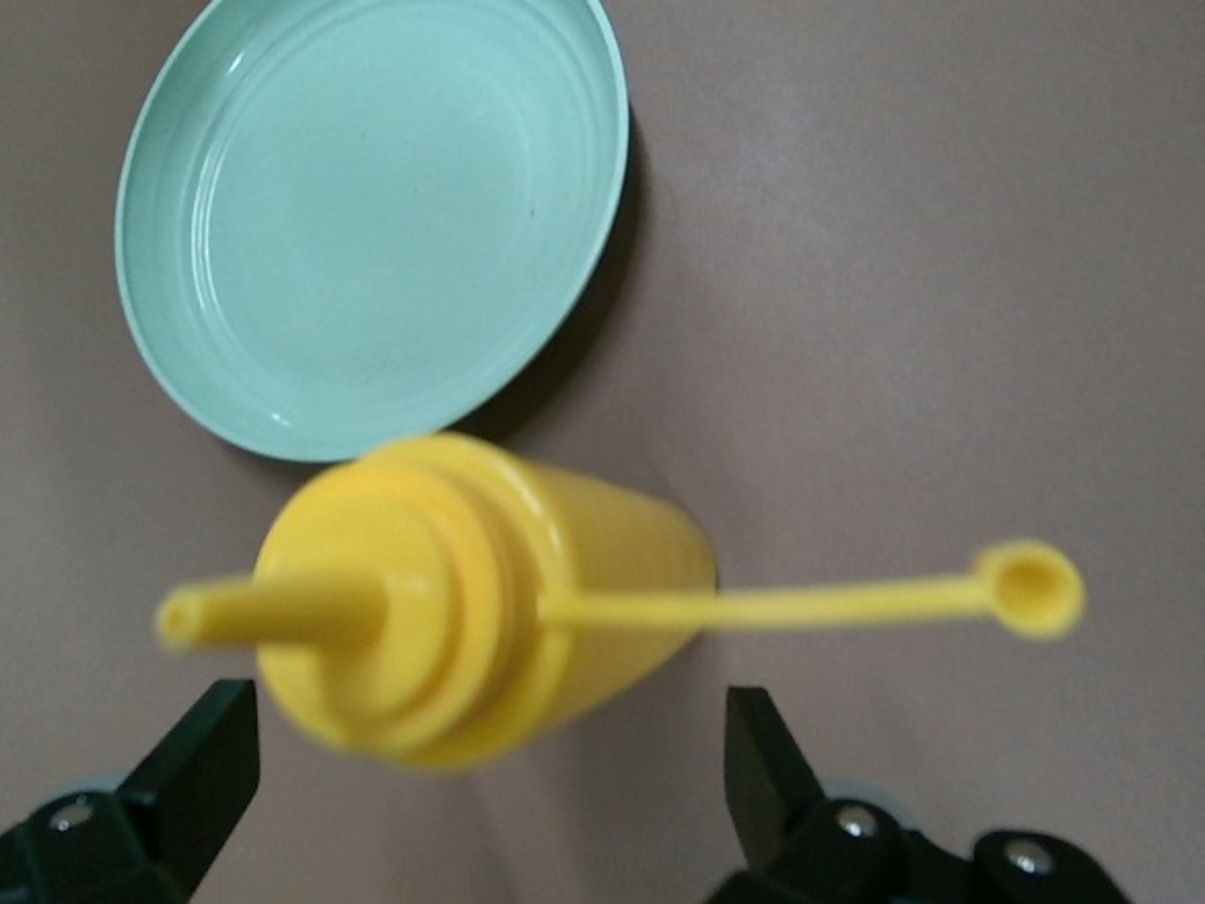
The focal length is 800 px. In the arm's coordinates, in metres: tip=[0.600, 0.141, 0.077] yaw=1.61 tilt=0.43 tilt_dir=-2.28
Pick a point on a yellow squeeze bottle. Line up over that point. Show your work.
Yellow squeeze bottle: pixel (452, 594)
Where the gripper would land: (498, 703)
Gap right in the image ≈ 0.018 m (measured parallel to the ground, though from here the point appears left of the landing spot)
Gap up in the image ≈ 0.024 m
Image right, in the arm's axes = (cos(yaw), sin(yaw)) = (cos(1.61), sin(1.61)) = (-0.039, 0.999)
Image up, in the arm's axes = (-sin(yaw), cos(yaw)) = (-0.999, -0.039)
Move = gap right · image right + gap up · image up = 0.018 · (-0.039, 0.999) + 0.024 · (-0.999, -0.039) = (-0.025, 0.017) m
Target = tip + move = (0.600, 0.141) + (-0.025, 0.017) = (0.575, 0.158) m
Length of the move = √((-0.025)² + 0.017²) = 0.030 m
Already lined up (within 0.02 m)? 0.030 ≥ 0.02, so no
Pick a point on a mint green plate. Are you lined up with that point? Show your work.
Mint green plate: pixel (373, 174)
Where the gripper would land: (498, 703)
Gap right in the image ≈ -0.080 m
Gap up in the image ≈ 0.167 m
Image right, in the arm's axes = (cos(yaw), sin(yaw)) = (cos(1.61), sin(1.61)) = (-0.039, 0.999)
Image up, in the arm's axes = (-sin(yaw), cos(yaw)) = (-0.999, -0.039)
Move = gap right · image right + gap up · image up = -0.080 · (-0.039, 0.999) + 0.167 · (-0.999, -0.039) = (-0.164, -0.086) m
Target = tip + move = (0.600, 0.141) + (-0.164, -0.086) = (0.436, 0.055) m
Length of the move = √((-0.164)² + (-0.086)²) = 0.185 m
Lined up (within 0.02 m)? 0.185 ≥ 0.02, so no
